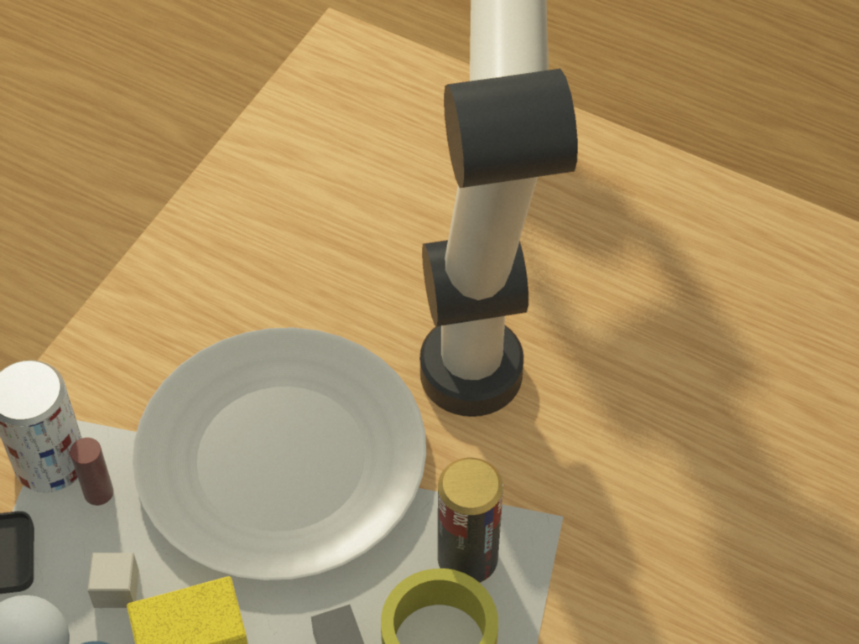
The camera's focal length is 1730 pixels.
**Question:** Give me the range from the camera to the plate at pixel (279, 454).
**Answer:** 1.56 metres

**Question:** Does the point at (212, 56) lie farther from the camera than the point at (523, 293)? Reply YES or NO.
**Answer:** YES

**Question:** How far is the can at pixel (38, 425) from me, looking through this camera?
**Answer:** 1.45 metres

**Question:** I need to know if the cylinder at pixel (91, 470) is closer than 3 metres to the camera. Reply YES or NO.
**Answer:** YES

**Question:** Give me the range from the camera to the point at (250, 374).
**Answer:** 1.61 metres

**Question:** Camera distance of the point at (374, 387)?
**Answer:** 1.59 metres

